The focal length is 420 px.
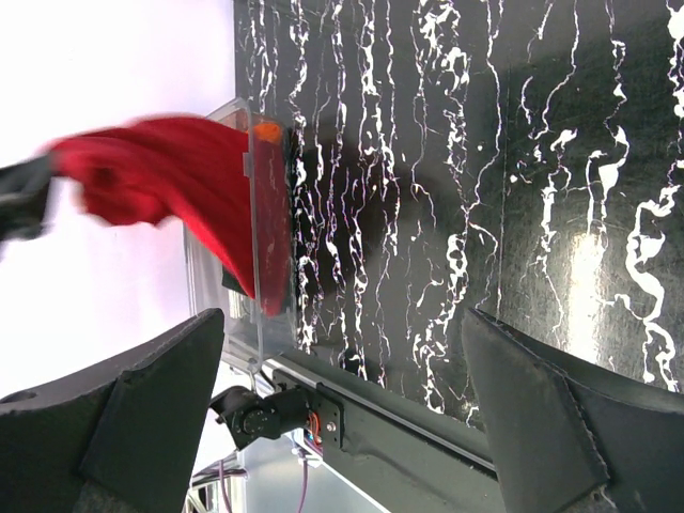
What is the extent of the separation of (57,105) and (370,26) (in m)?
0.55

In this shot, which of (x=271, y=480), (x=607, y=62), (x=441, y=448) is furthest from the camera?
(x=271, y=480)

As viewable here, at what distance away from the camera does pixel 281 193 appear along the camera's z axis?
0.67 m

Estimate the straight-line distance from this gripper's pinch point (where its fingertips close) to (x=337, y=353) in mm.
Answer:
484

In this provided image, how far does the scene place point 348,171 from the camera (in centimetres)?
56.8

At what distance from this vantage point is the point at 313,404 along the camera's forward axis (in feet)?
2.18

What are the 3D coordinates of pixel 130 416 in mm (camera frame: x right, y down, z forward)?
(-45, 32, 86)

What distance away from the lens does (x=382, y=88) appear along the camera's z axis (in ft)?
1.67

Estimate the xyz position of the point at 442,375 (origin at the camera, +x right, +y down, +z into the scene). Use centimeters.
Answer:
(10.8, 12.8, 46.5)

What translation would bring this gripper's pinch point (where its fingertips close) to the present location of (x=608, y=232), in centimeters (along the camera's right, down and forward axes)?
(20.8, -4.2, 17.6)

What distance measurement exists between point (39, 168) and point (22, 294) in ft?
1.14

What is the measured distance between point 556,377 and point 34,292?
2.782 feet

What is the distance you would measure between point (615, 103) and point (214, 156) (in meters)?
0.48

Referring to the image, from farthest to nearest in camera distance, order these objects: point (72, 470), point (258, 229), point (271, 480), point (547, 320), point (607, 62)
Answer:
point (271, 480) → point (258, 229) → point (547, 320) → point (607, 62) → point (72, 470)

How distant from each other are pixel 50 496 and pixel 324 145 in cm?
58.0

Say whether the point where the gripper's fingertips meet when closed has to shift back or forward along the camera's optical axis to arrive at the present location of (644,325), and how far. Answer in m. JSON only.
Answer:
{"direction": "forward", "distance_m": 0.161}

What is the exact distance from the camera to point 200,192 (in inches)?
22.54

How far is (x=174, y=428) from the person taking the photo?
4.20 inches

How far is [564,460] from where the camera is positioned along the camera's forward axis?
0.08 metres

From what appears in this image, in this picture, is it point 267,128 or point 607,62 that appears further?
point 267,128

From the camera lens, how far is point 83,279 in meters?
0.75

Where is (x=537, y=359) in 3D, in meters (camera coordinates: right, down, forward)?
(0.044, 0.023, 0.096)

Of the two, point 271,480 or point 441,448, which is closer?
point 441,448

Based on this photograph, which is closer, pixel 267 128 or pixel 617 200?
pixel 617 200

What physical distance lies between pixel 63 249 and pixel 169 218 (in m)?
0.29

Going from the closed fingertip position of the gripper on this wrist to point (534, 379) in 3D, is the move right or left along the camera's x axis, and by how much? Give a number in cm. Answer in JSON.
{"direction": "right", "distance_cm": 4.4}

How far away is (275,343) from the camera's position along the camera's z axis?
68.8 centimetres
